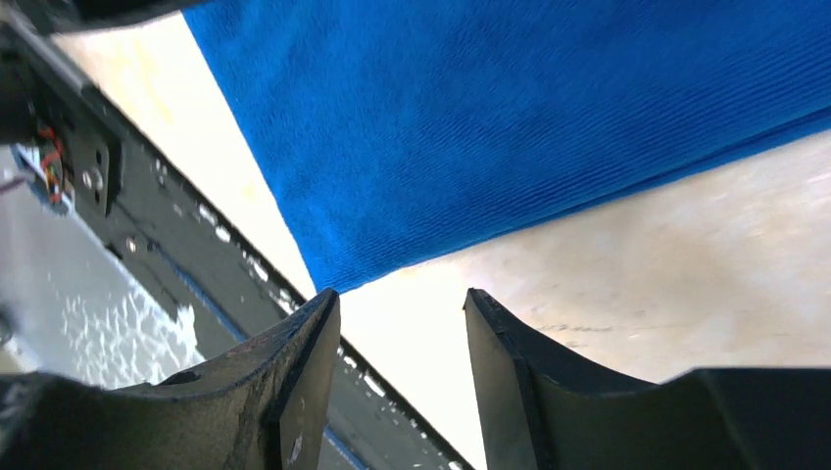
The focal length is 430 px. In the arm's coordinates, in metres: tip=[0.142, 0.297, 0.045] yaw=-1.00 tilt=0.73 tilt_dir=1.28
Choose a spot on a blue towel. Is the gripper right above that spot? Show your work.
Blue towel: pixel (448, 119)
Where the gripper would land: (446, 264)
Gap right in the image ≈ 0.000 m
Gap up in the image ≈ 0.058 m
Image right, in the arm's axes = (cos(yaw), sin(yaw)) = (cos(-1.00), sin(-1.00)) = (0.540, -0.841)
Image up, in the arm's axes = (-sin(yaw), cos(yaw)) = (0.841, 0.540)
Move = gap right * image right + gap up * image up = 0.000 * (0.540, -0.841) + 0.058 * (0.841, 0.540) = (0.049, 0.031) m
Target = tip + move = (0.142, 0.297) + (0.049, 0.031) = (0.191, 0.328) m
Distance to move = sqrt(0.049^2 + 0.031^2) = 0.058 m
Lined up (within 0.02 m)? 0.058 >= 0.02, so no
